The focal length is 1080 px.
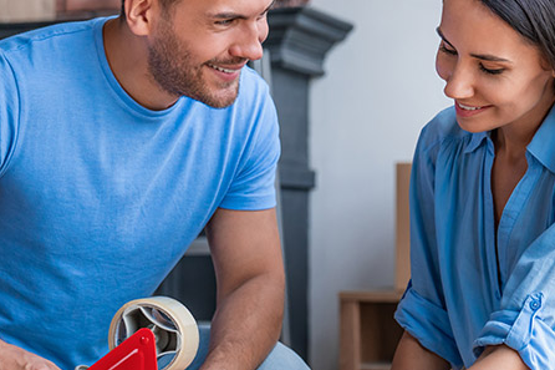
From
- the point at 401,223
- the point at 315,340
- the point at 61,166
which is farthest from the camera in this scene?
the point at 315,340

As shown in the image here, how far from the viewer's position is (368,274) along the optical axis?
10.9ft

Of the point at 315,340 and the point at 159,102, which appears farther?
the point at 315,340

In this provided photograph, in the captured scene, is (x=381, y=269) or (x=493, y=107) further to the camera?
(x=381, y=269)

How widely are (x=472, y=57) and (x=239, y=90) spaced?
447 mm

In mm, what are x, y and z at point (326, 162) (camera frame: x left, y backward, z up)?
(-155, -3381, 70)

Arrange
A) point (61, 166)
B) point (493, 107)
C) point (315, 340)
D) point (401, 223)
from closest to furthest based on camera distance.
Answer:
point (493, 107) → point (61, 166) → point (401, 223) → point (315, 340)

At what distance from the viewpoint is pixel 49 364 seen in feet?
3.80

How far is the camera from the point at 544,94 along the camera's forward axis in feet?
4.08

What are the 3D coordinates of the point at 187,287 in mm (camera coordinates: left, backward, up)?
(265, -3193, -301)

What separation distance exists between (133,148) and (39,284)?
0.74 feet

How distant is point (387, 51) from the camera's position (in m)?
3.31

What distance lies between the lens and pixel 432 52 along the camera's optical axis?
129 inches

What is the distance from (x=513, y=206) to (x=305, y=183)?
80.7 inches

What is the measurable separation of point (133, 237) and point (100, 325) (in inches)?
5.9

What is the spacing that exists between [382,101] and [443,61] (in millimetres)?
2098

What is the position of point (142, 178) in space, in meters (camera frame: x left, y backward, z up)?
(0.18, -1.48, 0.01)

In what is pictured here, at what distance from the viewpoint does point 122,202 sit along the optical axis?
1.48 meters

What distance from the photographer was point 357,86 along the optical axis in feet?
11.0

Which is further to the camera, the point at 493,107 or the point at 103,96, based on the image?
the point at 103,96

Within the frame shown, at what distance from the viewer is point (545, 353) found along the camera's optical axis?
1.06 metres

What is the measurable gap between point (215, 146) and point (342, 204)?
185 centimetres

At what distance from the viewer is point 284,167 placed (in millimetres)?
3171
